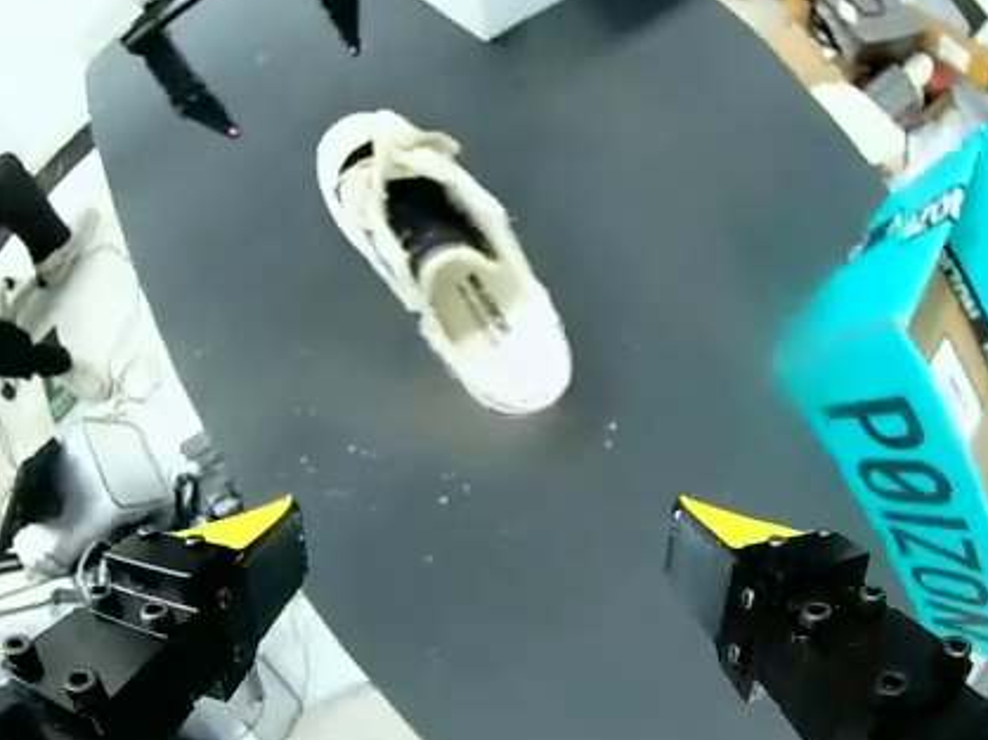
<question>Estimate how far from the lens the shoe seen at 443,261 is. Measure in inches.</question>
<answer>12 inches</answer>
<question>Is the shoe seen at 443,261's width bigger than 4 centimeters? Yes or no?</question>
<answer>yes</answer>
